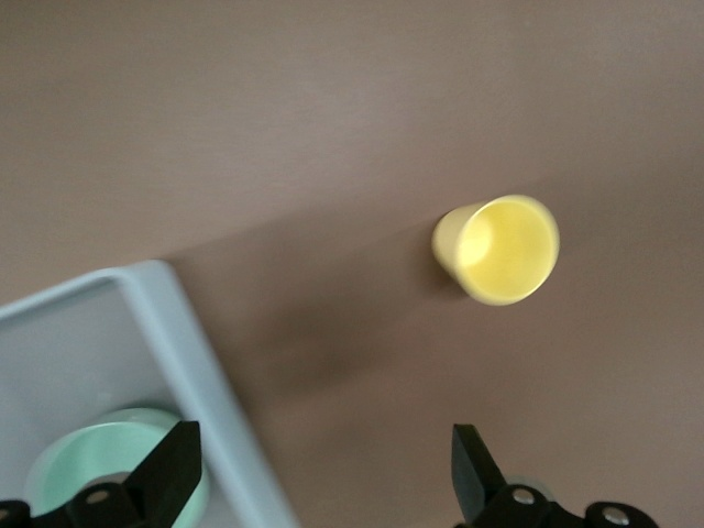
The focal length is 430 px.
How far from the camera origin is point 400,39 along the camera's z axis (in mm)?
339

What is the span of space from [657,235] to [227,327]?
0.416 meters

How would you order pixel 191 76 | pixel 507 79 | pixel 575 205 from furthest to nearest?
pixel 575 205
pixel 507 79
pixel 191 76

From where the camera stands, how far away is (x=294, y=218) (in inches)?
14.03

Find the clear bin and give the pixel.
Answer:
[164,318]

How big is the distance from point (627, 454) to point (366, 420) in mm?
297

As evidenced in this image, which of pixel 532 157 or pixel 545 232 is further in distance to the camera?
pixel 532 157

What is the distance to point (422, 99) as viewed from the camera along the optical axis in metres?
0.353

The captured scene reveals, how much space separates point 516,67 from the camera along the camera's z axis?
35.9 cm

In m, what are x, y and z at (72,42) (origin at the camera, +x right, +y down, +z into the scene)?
(-0.204, -0.163, 0.305)

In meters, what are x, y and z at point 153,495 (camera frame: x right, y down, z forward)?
(-0.055, 0.062, 0.115)

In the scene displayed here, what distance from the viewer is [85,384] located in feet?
1.163

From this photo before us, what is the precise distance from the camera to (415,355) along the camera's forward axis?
15.75 inches

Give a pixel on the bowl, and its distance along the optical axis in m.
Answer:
[99,468], 0.361 m

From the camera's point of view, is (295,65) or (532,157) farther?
(532,157)

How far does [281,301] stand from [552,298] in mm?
258

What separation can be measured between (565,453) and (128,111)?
0.521 meters

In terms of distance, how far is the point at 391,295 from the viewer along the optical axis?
15.11 inches

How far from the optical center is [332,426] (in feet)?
1.313
